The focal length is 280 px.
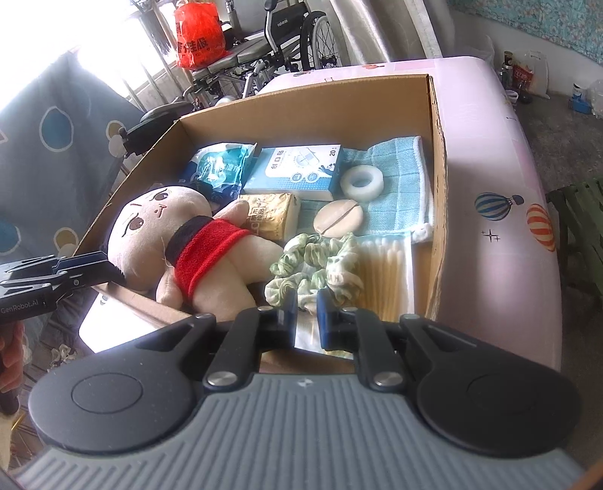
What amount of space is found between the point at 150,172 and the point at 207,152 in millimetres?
94

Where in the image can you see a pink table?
[490,170]

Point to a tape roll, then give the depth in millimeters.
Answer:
(362, 183), 346 millimeters

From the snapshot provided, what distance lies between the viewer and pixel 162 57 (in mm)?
1424

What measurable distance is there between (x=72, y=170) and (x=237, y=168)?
132.0 cm

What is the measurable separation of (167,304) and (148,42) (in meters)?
1.903

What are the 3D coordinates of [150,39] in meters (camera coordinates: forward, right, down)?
(1.294, -0.999, -1.243)

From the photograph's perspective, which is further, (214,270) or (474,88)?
(474,88)

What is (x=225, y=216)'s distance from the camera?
0.307 m

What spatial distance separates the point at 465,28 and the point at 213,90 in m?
1.359

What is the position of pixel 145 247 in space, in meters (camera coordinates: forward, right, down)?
(0.259, -0.165, 0.016)

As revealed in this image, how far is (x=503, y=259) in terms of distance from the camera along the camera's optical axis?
0.783 feet

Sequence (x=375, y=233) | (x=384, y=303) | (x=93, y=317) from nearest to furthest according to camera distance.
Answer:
(x=384, y=303)
(x=375, y=233)
(x=93, y=317)

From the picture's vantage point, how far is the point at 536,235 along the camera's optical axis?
0.779ft

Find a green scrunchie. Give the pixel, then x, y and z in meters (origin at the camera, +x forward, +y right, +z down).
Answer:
(313, 264), at (0.259, 0.007, 0.029)

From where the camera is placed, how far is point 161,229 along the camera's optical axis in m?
0.272

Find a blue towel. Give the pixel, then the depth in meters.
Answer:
(396,181), 0.324 meters

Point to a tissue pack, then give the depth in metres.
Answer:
(271, 215), 0.319 metres

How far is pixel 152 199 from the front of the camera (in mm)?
297

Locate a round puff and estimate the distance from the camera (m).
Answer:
(339, 219), 0.321 m

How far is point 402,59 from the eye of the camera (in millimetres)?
823

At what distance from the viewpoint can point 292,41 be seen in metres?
1.083

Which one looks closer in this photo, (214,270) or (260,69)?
(214,270)
